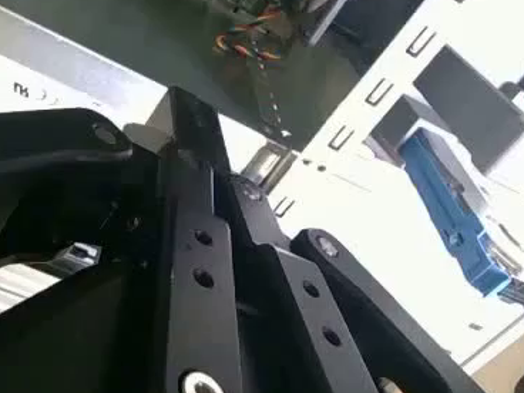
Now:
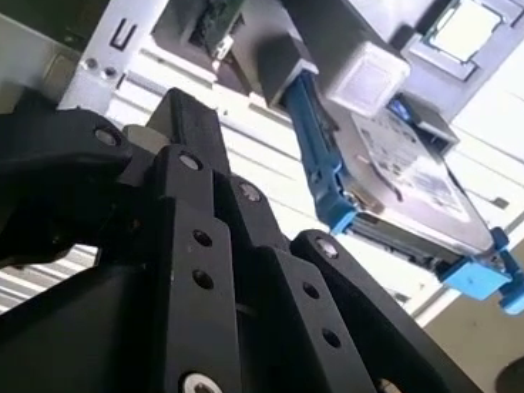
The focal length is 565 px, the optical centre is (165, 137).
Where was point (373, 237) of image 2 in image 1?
[517, 298]
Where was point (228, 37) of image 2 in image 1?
[377, 113]
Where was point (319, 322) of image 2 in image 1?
on the gripper
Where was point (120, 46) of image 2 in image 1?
[335, 147]
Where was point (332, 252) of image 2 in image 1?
on the gripper
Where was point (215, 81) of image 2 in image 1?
[374, 157]
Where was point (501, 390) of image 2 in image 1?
out of view
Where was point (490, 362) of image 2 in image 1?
[512, 368]
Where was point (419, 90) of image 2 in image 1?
hidden
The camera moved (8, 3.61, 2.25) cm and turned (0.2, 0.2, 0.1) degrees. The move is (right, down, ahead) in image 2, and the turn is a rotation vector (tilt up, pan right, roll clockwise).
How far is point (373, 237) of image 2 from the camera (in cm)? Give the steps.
In image 1: (517, 298)
Lens distortion: small
With the camera's turn undone = (517, 298) rotated by (-0.2, -0.2, -0.1) degrees = (515, 299)
Disparity in x = 515 - 373 = 142 px
Pixels from centre = 515 - 165 = 350 px
Depth = (focal length · move right - pixels from centre · move ahead) / disparity = (565 · 8 - 350 · 2.25) / 142 = (4520 - 787.5) / 142 = 3732.5 / 142 = 26.3 cm
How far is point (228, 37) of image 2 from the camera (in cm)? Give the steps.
In image 1: (377, 113)
Lens distortion: small
With the camera's turn undone = (377, 113) rotated by (-0.2, -0.2, -0.1) degrees = (375, 115)
Disparity in x = 375 - 228 = 147 px
Pixels from centre = 375 - 165 = 210 px
Depth = (focal length · move right - pixels from centre · move ahead) / disparity = (565 · 8 - 210 · 2.25) / 147 = (4520 - 472.5) / 147 = 4047.5 / 147 = 27.5 cm
